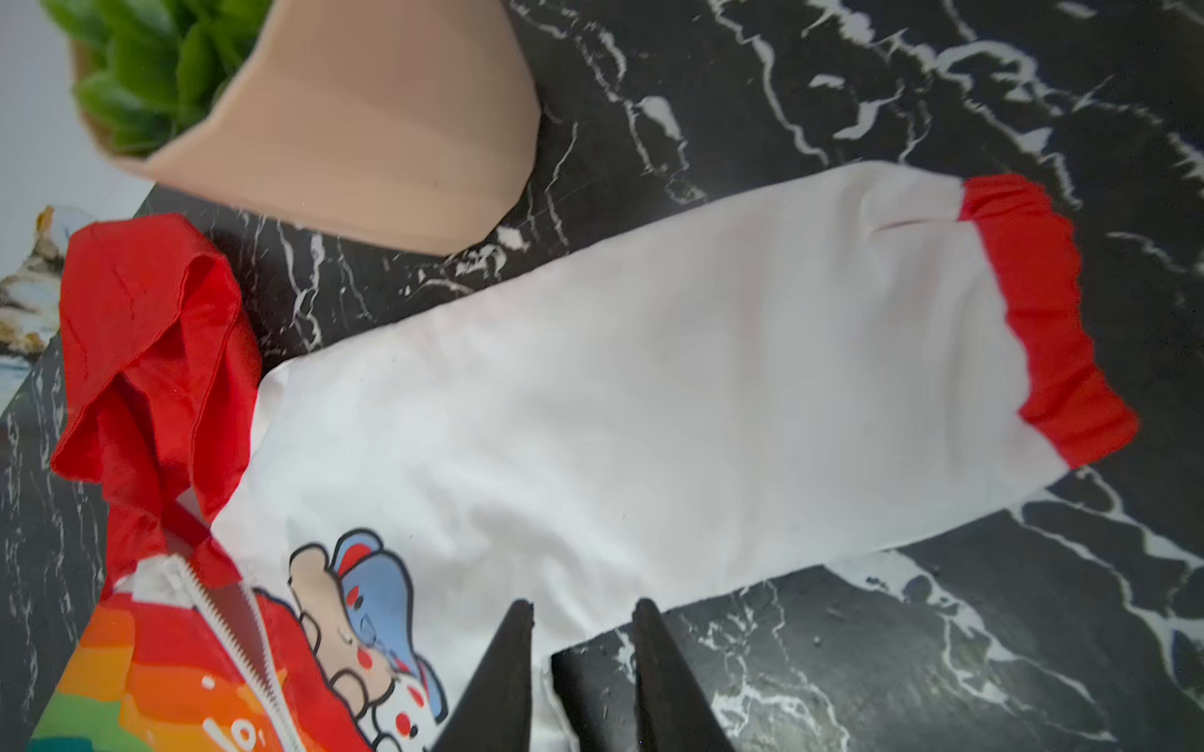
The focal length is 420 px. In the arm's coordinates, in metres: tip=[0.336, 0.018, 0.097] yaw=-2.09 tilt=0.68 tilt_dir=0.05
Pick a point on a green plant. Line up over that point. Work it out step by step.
Green plant: at (169, 51)
Where the gripper would land: (667, 536)
Error right in the picture ≈ -0.118 m
Error up in the picture ≈ 0.142 m
Picture right, in the arm's axes = (cos(yaw), sin(yaw)) = (cos(-2.09), sin(-2.09)) = (-0.496, -0.868)
Picture up, in the arm's axes = (-sin(yaw), cos(yaw)) = (0.868, -0.496)
Move = error right × picture right + error up × picture up = -0.118 × (-0.496, -0.868) + 0.142 × (0.868, -0.496) = (0.182, 0.032) m
Target = tip + move = (0.336, 0.018) + (0.182, 0.032) = (0.518, 0.050) m
Distance to move = √(0.182² + 0.032²) = 0.185 m
Lined up before the move (within 0.02 m)? 0.185 ≥ 0.02, so no
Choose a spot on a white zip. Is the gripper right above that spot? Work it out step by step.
White zip: at (265, 690)
Where the gripper would land: (667, 536)
Error right in the picture ≈ -0.243 m
Error up in the picture ≈ -0.108 m
Picture right, in the arm's axes = (cos(yaw), sin(yaw)) = (cos(-2.09), sin(-2.09)) = (-0.496, -0.868)
Picture up, in the arm's axes = (-sin(yaw), cos(yaw)) = (0.868, -0.496)
Move = error right × picture right + error up × picture up = -0.243 × (-0.496, -0.868) + (-0.108) × (0.868, -0.496) = (0.027, 0.264) m
Target = tip + move = (0.336, 0.018) + (0.027, 0.264) = (0.363, 0.282) m
Distance to move = √(0.027² + 0.264²) = 0.265 m
Lined up (within 0.02 m)? 0.265 ≥ 0.02, so no
